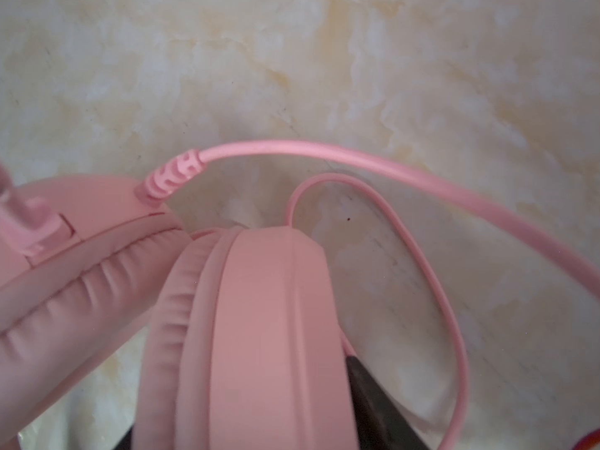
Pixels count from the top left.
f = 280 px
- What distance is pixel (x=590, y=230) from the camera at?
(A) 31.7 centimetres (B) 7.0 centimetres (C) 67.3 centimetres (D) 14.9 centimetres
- (D)
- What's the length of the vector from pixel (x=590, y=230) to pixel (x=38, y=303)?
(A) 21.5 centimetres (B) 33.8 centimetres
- (A)
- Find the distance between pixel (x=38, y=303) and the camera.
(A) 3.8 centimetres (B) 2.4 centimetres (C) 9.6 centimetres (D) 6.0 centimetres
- (D)
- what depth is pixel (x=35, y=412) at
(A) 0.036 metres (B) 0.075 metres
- (B)
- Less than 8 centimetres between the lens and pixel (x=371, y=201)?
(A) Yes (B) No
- (B)
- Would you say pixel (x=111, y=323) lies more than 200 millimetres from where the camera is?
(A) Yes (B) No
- (B)
